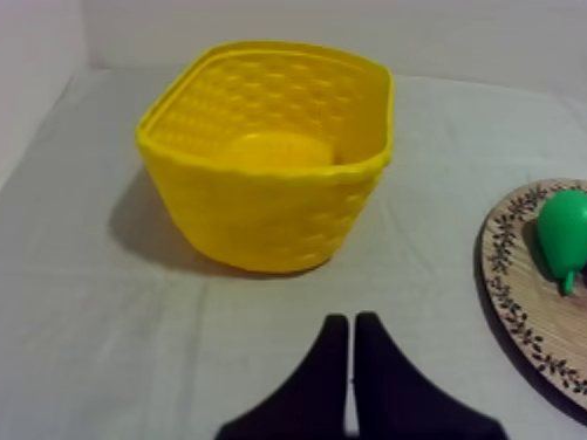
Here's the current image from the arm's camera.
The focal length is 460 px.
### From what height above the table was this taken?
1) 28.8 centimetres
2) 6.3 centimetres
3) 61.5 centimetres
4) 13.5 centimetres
1) 28.8 centimetres

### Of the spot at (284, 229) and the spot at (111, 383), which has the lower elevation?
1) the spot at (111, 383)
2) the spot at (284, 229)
1) the spot at (111, 383)

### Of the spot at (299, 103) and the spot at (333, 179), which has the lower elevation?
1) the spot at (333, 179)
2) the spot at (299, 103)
2) the spot at (299, 103)

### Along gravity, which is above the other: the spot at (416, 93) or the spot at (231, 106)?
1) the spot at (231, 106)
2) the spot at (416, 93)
1) the spot at (231, 106)

